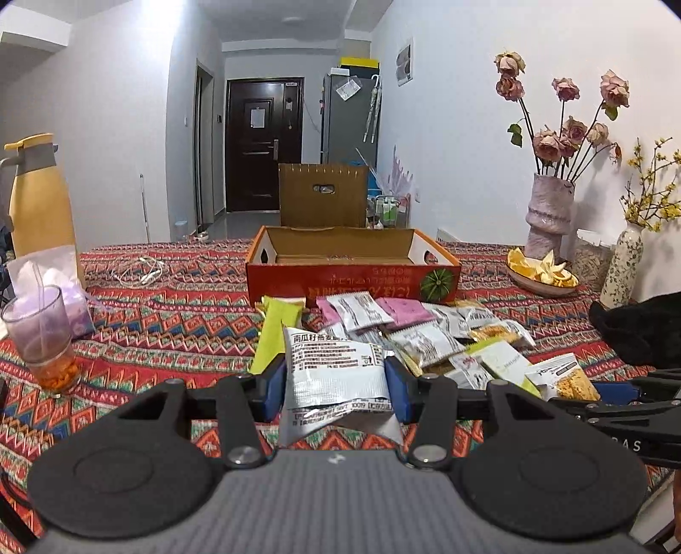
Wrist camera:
(1) Along the viewing direction, how far away is the spot at pixel column 219, row 233 in meters?
Solution: 3.587
(2) In the actual world, the vase seen at column 547, row 213 is how far from the spot at pixel column 387, row 377 in meters?
Solution: 0.782
(3) How far away does the silver packet seen at column 336, row 375 sit from the point where this was shot in meters?
Solution: 0.132
(4) Depth estimate for the vase seen at column 547, row 213, please. [meters]
Solution: 0.677
(5) Please tell me whether the spot at pixel column 145, row 116 or the spot at pixel column 387, row 377 is farther from the camera.
Solution: spot at pixel column 145, row 116
(6) what depth is the spot at pixel column 496, row 47 at
[meters]
Solution: 0.936
